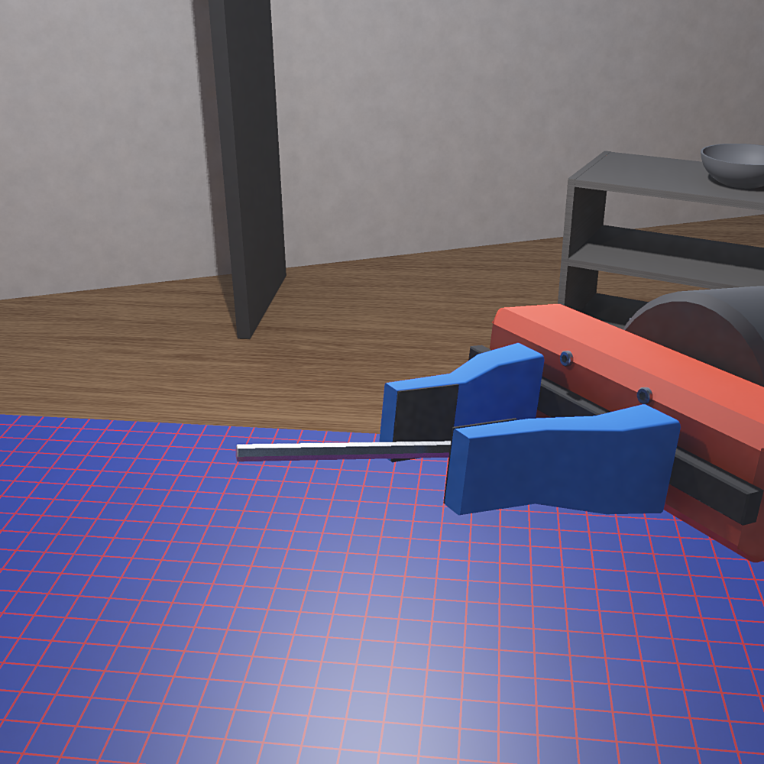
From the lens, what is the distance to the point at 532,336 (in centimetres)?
31.2

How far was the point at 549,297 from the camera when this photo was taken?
2.911 metres

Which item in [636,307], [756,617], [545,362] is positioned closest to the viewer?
[545,362]

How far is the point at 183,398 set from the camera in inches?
92.44

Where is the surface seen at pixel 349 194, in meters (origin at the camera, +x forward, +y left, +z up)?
(3.114, 0.107, 0.617)

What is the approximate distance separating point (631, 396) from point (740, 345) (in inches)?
1.52

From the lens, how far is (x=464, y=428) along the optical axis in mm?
241

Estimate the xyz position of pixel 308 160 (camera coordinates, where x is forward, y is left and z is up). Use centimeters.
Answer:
(302.3, 23.5, 70.8)

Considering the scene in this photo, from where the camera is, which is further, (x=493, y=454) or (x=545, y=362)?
(x=545, y=362)

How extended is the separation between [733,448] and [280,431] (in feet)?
1.834

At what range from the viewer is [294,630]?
56.6 centimetres

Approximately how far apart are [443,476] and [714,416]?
46.8 cm

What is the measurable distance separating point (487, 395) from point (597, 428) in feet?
0.158

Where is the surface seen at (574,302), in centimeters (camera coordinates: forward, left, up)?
(169.7, -34.4, 14.2)

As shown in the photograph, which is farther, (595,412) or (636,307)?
(636,307)

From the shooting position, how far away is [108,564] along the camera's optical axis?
2.042ft

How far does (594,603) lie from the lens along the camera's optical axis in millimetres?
585

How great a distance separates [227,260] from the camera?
3091 millimetres

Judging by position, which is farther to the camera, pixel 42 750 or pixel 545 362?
pixel 42 750

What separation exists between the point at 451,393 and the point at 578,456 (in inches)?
1.70

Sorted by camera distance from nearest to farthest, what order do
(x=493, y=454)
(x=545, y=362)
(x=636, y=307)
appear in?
(x=493, y=454)
(x=545, y=362)
(x=636, y=307)

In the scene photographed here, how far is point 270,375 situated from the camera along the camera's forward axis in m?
2.456

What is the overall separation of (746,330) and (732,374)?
0.047ft
